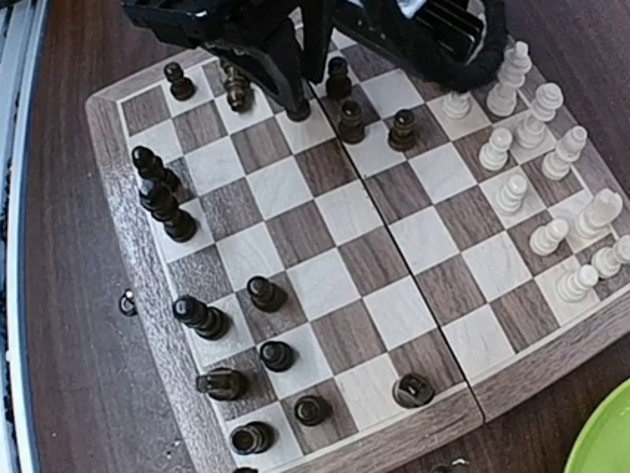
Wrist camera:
(1) Am I right that pixel x=95, y=209 is closer to the camera than pixel x=580, y=340, or not? (yes/no)
Solution: no
(2) What distance separates pixel x=536, y=132 from the camera?
Solution: 26.4 cm
(3) What's the length of the vector from pixel x=536, y=132 to pixel x=25, y=393?
Solution: 35.0 cm
(4) What is the depth value of pixel x=620, y=358?
Solution: 25.4 cm
(5) How far into the scene is pixel x=391, y=286, counting from the camera?
Solution: 25.6 cm
